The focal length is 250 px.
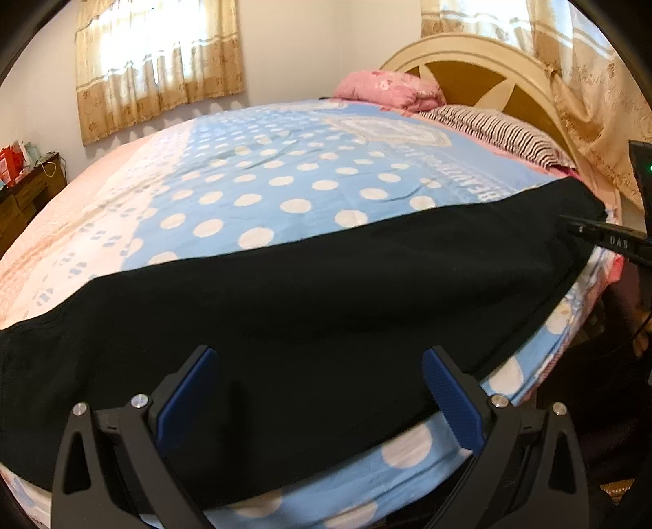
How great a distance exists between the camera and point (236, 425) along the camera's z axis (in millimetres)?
103

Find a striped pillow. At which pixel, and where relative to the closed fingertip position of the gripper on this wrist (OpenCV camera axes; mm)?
(497, 130), offset (609, -538, 441)

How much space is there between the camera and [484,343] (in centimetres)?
13.4

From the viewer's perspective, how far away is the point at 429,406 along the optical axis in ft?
0.36

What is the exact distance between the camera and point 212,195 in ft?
0.89

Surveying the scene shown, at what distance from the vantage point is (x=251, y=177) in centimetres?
30.4

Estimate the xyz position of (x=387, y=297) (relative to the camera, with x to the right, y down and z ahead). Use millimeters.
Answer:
(40, 11, 141)

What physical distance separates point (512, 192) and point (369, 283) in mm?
314

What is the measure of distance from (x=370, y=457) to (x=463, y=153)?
22.43 inches

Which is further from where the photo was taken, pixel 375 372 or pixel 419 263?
pixel 419 263

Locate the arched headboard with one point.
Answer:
[480, 60]

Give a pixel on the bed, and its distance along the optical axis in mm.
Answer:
(285,171), 311 mm

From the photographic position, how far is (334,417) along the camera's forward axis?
0.356ft

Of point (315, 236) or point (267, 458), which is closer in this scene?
point (267, 458)

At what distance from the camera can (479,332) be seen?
13.9 centimetres

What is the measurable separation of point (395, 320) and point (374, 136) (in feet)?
1.56

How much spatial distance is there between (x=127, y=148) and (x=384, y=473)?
50.64 inches

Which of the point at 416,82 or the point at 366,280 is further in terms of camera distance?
the point at 416,82

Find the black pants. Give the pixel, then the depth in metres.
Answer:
[326, 292], 0.140 metres

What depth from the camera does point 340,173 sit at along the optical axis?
0.30 meters

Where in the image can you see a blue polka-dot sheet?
(260,191)

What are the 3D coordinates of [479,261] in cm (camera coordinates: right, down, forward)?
(12.7, -1.3, 16.7)

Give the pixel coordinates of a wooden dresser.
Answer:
(29,191)
